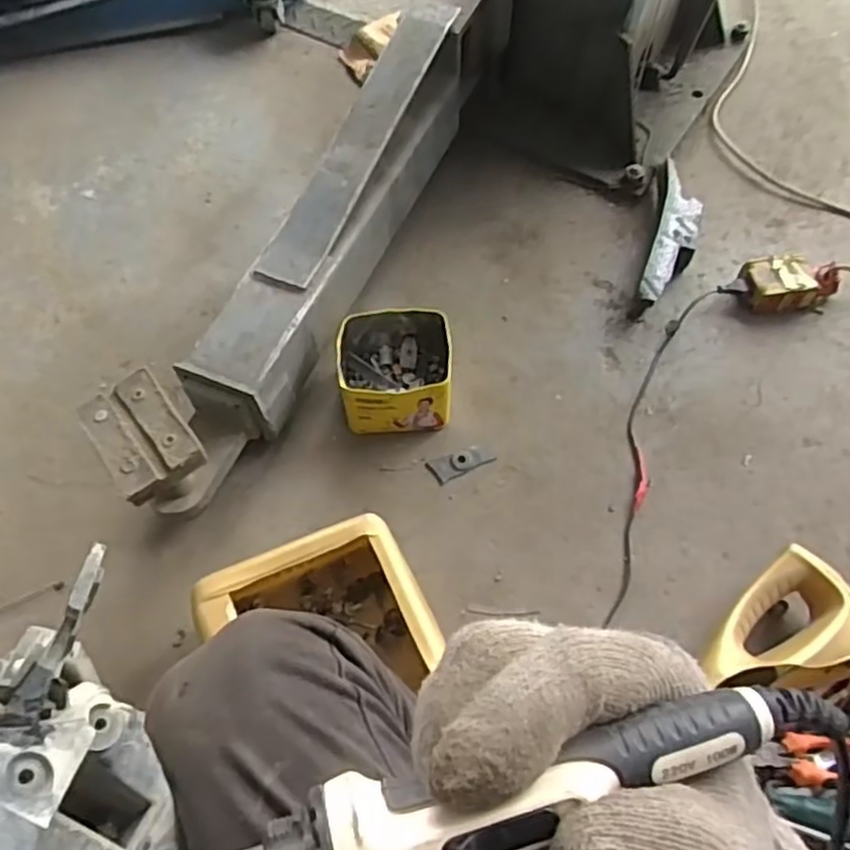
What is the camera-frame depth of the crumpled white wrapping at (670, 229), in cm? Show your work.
Edges: (669, 157), (634, 320)
Real span across the view ≈ 23.6 cm
Apparent span = √((669 − 634)² + (320 − 157)²) = 167 px
Focal length ≈ 720 px
Depth = focal length × real span ÷ apparent span = 720 × 23.6 ÷ 167 = 101.7 cm
